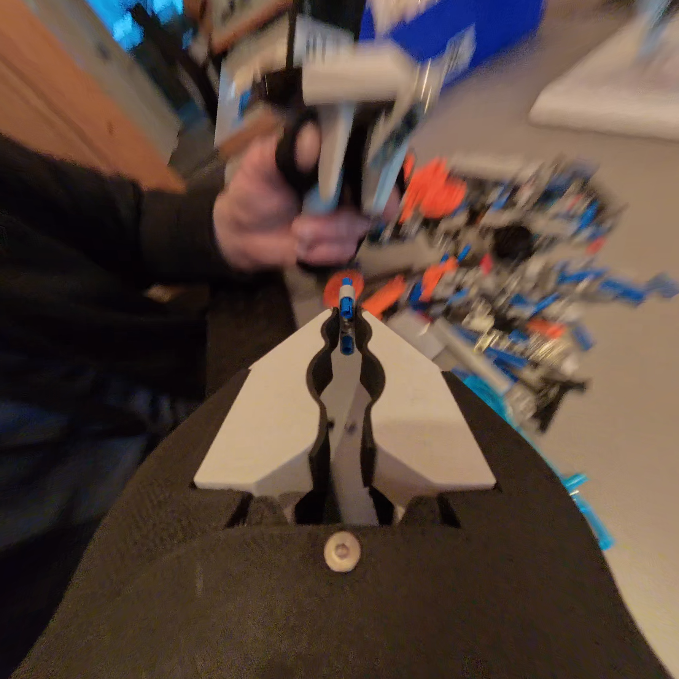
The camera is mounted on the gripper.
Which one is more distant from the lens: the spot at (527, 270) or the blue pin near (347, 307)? spot at (527, 270)
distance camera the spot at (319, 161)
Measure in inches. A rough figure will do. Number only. 7
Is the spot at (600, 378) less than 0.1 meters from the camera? no
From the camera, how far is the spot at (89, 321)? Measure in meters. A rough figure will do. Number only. 0.24
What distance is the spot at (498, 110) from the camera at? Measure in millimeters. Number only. 355
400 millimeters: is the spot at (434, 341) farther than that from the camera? no
